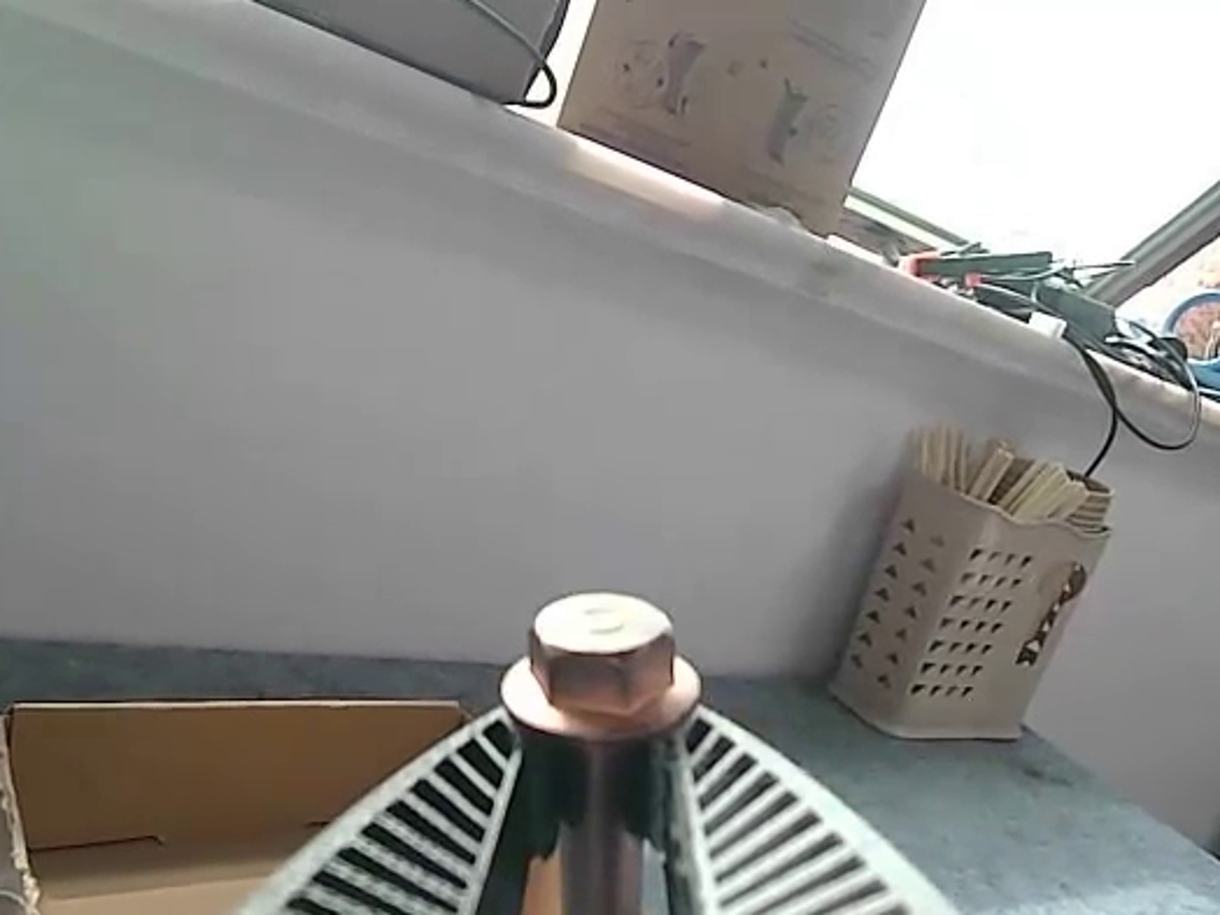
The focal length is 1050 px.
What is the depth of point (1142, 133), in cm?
112.6
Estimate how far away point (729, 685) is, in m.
0.653
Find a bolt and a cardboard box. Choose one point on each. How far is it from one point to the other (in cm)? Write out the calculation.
Bolt: pixel (599, 646), depth ~ 11.7 cm
Cardboard box: pixel (138, 818), depth ~ 34.0 cm
Difference in the image plane ~ 17.4 cm
Depth difference = 34.0 - 11.7 = 22.3 cm
Total distance = sqrt(difference in the image plane**2 + depth difference**2) = sqrt(17.4**2 + 22.3**2) = 28.3 cm
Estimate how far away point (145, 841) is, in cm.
34.7
